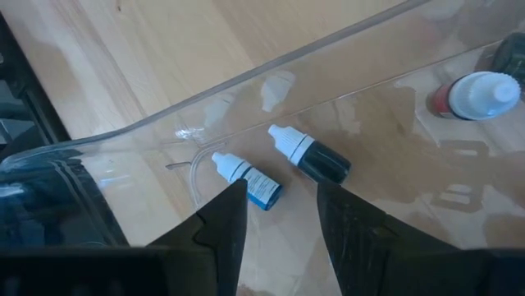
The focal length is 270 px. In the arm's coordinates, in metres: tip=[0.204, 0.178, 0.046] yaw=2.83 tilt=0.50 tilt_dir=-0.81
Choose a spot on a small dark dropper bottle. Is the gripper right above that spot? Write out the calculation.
Small dark dropper bottle: at (317, 160)
Where the gripper would land: (309, 175)
Gap right in the image ≈ 0.004 m
Gap up in the image ≈ 0.009 m
Image right, in the arm's axes = (cos(yaw), sin(yaw)) = (cos(2.83), sin(2.83)) = (-0.952, 0.307)
Image up, in the arm's axes = (-sin(yaw), cos(yaw)) = (-0.307, -0.952)
Move = gap right · image right + gap up · image up = 0.004 · (-0.952, 0.307) + 0.009 · (-0.307, -0.952) = (-0.007, -0.007) m
New position = tip + move = (0.204, 0.178) + (-0.007, -0.007) = (0.197, 0.171) m
Length of the move = √((-0.007)² + (-0.007)²) = 0.010 m
Lined up (within 0.02 m)? 0.010 < 0.02, so yes
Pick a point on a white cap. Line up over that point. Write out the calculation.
White cap: at (294, 142)
Where the gripper would land: (309, 175)
Gap right in the image ≈ -0.010 m
Gap up in the image ≈ 0.017 m
Image right, in the arm's axes = (cos(yaw), sin(yaw)) = (cos(2.83), sin(2.83)) = (-0.952, 0.307)
Image up, in the arm's axes = (-sin(yaw), cos(yaw)) = (-0.307, -0.952)
Move = gap right · image right + gap up · image up = -0.010 · (-0.952, 0.307) + 0.017 · (-0.307, -0.952) = (0.004, -0.019) m
New position = tip + move = (0.204, 0.178) + (0.004, -0.019) = (0.208, 0.159) m
Length of the move = √(0.004² + (-0.019)²) = 0.019 m
Lined up before the move (within 0.02 m)? 0.019 < 0.02, so yes
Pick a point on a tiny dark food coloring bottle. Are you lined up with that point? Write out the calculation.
Tiny dark food coloring bottle: at (235, 168)
Where the gripper would land: (309, 175)
Gap right in the image ≈ -0.044 m
Gap up in the image ≈ -0.001 m
Image right, in the arm's axes = (cos(yaw), sin(yaw)) = (cos(2.83), sin(2.83)) = (-0.952, 0.307)
Image up, in the arm's axes = (-sin(yaw), cos(yaw)) = (-0.307, -0.952)
Move = gap right · image right + gap up · image up = -0.044 · (-0.952, 0.307) + (-0.001) · (-0.307, -0.952) = (0.042, -0.013) m
New position = tip + move = (0.204, 0.178) + (0.042, -0.013) = (0.246, 0.165) m
Length of the move = √(0.042² + (-0.013)²) = 0.044 m
Lined up (within 0.02 m)? 0.044 ≥ 0.02, so no
